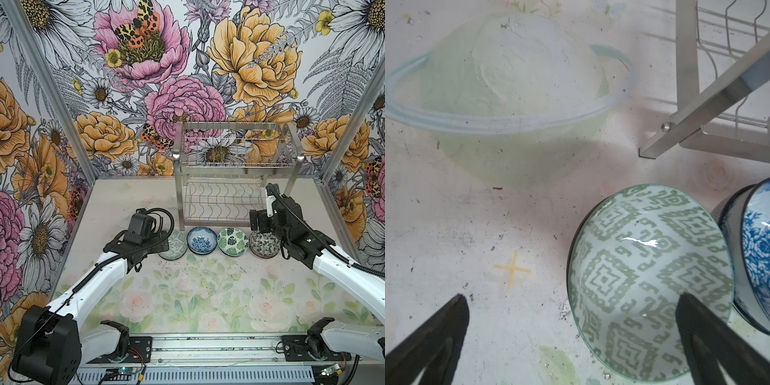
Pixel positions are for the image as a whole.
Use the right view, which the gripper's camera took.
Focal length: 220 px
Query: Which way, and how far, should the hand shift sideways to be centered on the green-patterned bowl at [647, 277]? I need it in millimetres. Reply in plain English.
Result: To line the gripper up with the green-patterned bowl at [647, 277], it needs to move 68 millimetres to the right.
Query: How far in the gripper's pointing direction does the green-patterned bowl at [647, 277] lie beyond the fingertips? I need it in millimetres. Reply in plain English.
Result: For the fingertips to be even with the green-patterned bowl at [647, 277], the arm must advance 77 millimetres.
